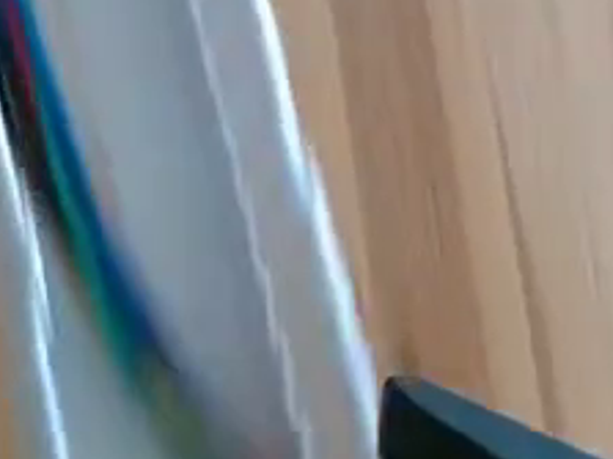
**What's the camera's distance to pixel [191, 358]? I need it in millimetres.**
Around 216mm.

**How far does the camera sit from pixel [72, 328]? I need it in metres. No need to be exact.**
0.21m.

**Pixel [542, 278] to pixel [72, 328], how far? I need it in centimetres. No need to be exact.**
That's roughly 13cm.

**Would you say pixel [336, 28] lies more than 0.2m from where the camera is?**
yes

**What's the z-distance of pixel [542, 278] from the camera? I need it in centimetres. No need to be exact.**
That's 26cm.

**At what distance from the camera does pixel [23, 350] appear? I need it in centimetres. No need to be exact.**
That's 20cm.

